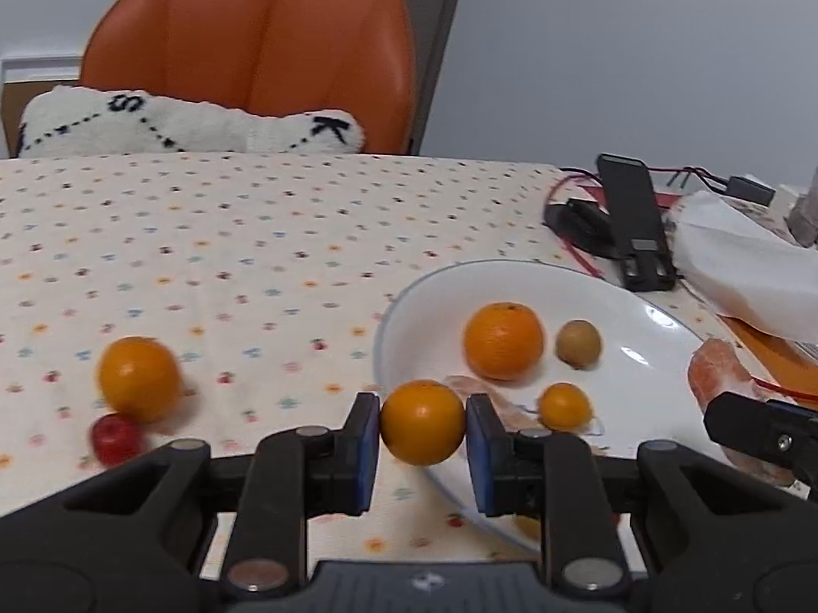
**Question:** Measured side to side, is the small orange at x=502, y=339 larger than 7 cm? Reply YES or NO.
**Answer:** NO

